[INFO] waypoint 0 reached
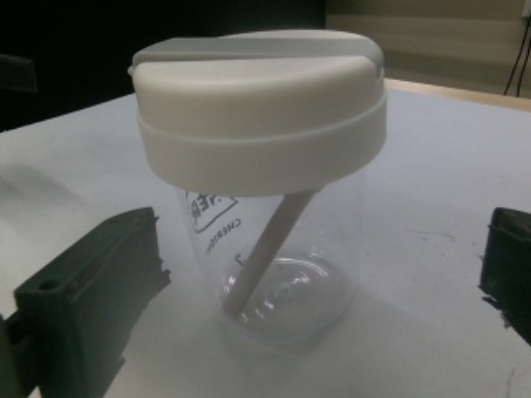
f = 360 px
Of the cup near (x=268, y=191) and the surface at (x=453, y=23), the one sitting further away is the surface at (x=453, y=23).
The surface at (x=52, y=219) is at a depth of 10 in.
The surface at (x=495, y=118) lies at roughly 13 in from the camera.
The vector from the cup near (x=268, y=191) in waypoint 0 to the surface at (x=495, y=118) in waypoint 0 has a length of 13 in.
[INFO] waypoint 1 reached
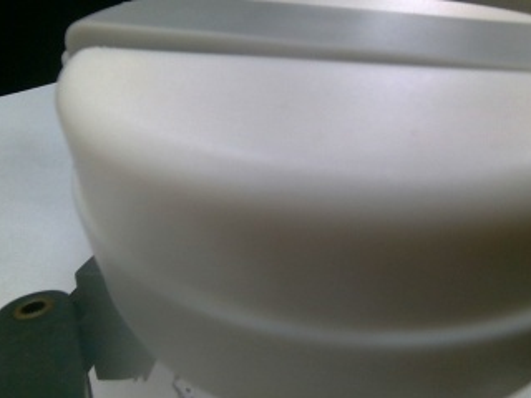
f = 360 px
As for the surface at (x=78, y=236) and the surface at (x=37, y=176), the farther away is the surface at (x=37, y=176).
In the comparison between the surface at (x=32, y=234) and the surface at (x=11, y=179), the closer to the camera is the surface at (x=32, y=234).
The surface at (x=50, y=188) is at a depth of 10 in.
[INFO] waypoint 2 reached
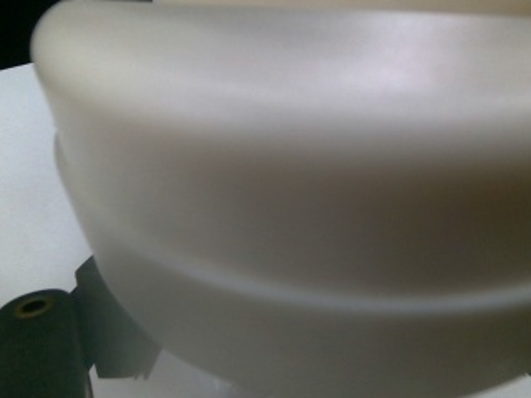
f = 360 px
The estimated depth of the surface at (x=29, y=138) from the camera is 10 in.
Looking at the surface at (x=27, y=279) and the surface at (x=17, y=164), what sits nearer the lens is the surface at (x=27, y=279).
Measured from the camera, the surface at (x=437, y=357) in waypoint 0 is 6 in away.
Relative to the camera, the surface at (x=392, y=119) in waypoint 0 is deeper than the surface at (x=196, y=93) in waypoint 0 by 10 in.
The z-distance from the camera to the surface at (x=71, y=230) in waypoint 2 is 7 in.
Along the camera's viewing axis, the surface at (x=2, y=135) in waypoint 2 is 10 in out.
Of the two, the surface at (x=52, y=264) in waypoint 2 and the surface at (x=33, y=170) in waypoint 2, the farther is the surface at (x=33, y=170) in waypoint 2.
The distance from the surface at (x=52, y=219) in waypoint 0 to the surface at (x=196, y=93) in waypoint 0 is 9 in.
